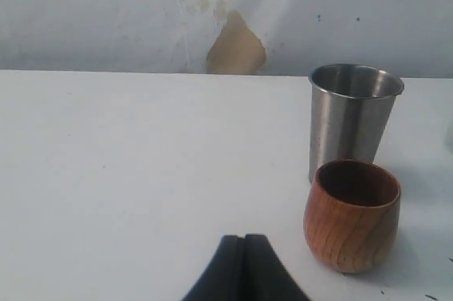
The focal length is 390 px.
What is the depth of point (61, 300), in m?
0.305
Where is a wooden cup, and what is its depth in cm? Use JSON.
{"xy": [352, 207], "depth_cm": 29.1}
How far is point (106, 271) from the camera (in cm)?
33.0
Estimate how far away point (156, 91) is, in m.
0.662
